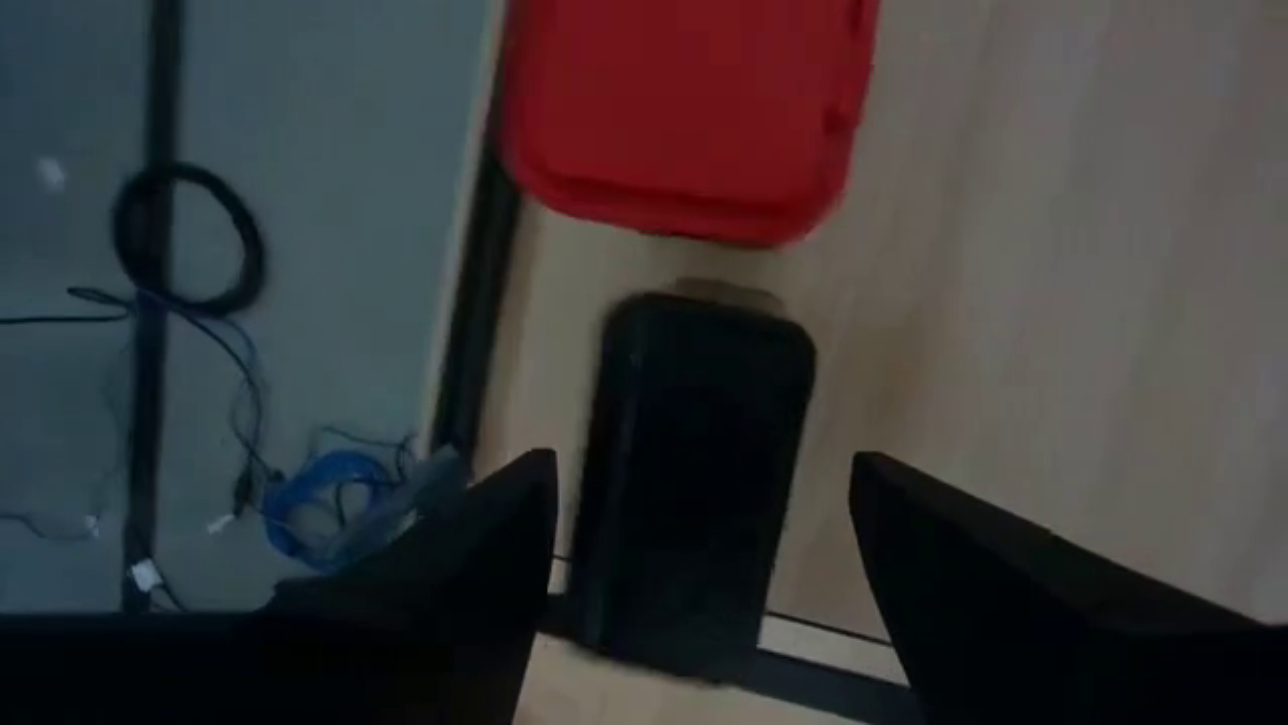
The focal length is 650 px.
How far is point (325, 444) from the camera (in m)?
1.267
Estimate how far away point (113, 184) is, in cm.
125.2
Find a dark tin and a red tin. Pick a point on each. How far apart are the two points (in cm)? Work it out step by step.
Dark tin: pixel (695, 405), depth ≈ 9.8 cm
Red tin: pixel (685, 101), depth ≈ 8.3 cm
Gap across the image ≈ 4.0 cm
Depth gap = 9.8 − 8.3 = 1.5 cm
Total distance = √(gap across the image² + depth gap²) = √(4.0² + 1.5²) = 4.3 cm
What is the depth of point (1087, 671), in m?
0.057
